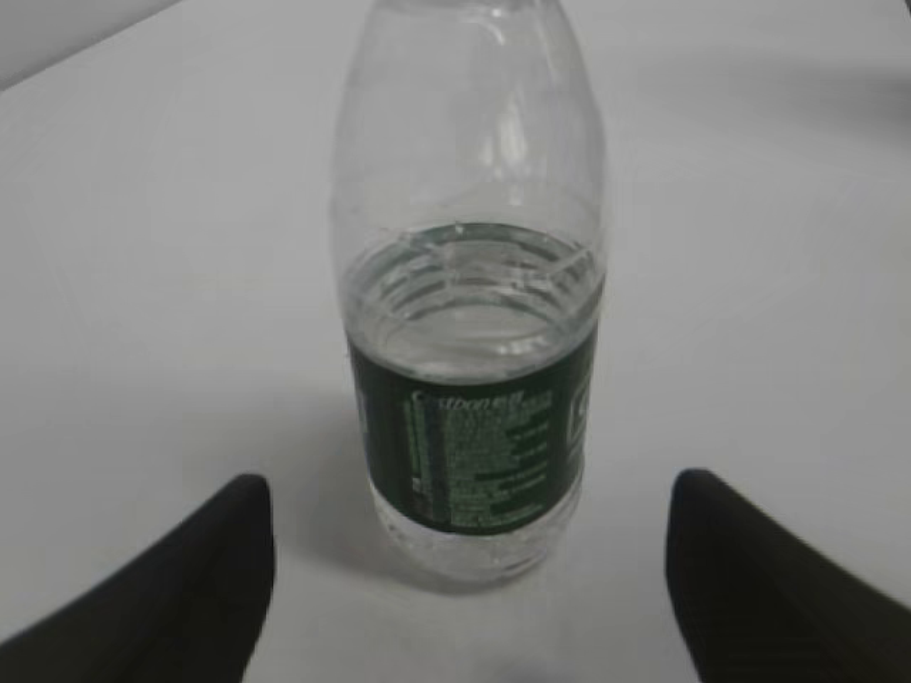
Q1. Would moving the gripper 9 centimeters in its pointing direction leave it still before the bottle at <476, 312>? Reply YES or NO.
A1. NO

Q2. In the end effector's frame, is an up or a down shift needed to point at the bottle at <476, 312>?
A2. up

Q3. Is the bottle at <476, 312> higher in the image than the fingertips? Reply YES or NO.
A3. YES

